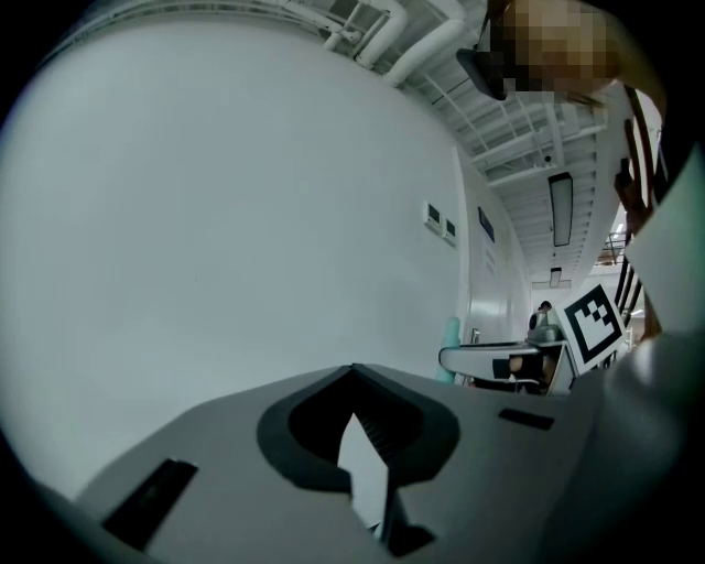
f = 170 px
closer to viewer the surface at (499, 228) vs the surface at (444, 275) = surface at (444, 275)
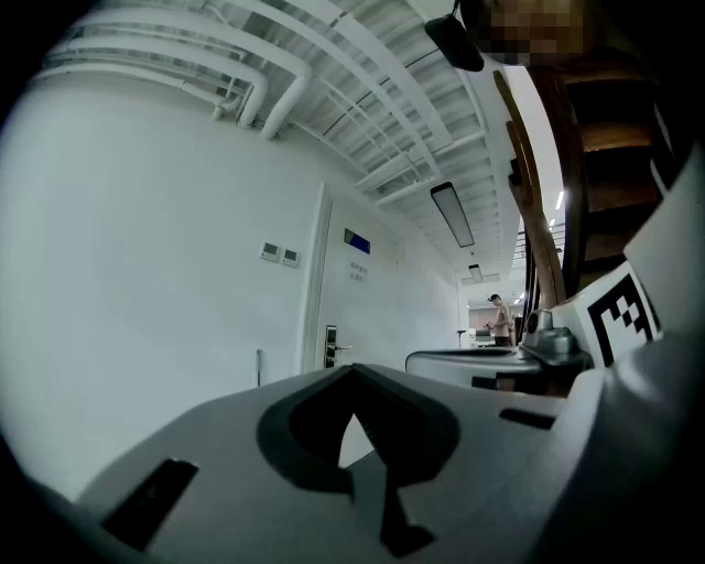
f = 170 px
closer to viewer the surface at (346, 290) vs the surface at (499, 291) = surface at (346, 290)
